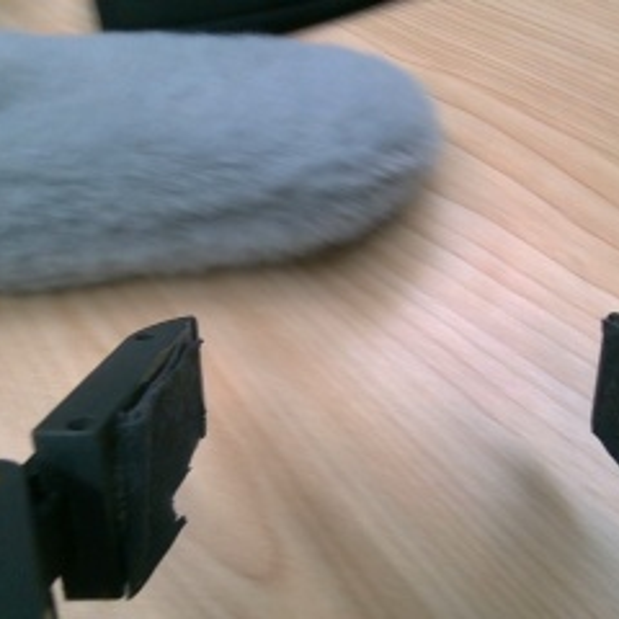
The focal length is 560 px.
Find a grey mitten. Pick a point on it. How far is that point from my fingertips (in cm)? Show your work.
Where the fingertips would meet: pixel (394, 341), depth: about 11.2 cm
Grey mitten: pixel (29, 161), depth: about 13.2 cm
Forward = object depth - fingertip depth = 13.2 - 11.2 = 2.0 cm
Right of the fingertips: about -8.5 cm
Down from the fingertips: about -4.2 cm
Total distance = sqrt(forward^2 + right^2 + down^2) = sqrt(2.0^2 + (-8.5)^2 + (-4.2)^2) = 9.7 cm
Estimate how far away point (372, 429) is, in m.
0.128
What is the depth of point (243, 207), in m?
0.129
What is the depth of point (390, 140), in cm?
13.0
